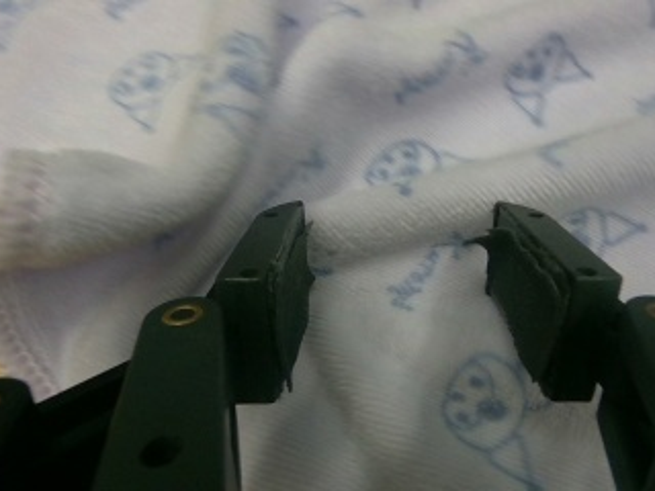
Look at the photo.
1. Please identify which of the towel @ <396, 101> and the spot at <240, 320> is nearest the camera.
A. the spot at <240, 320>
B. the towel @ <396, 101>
A
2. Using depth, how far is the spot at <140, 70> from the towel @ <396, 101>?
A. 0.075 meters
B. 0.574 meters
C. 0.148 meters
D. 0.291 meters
A
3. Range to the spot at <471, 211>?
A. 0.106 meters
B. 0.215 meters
A
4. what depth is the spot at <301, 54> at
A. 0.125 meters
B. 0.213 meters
A
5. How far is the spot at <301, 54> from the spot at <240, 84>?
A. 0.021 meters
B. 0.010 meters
A
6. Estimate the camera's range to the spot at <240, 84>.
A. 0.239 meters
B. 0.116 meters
B
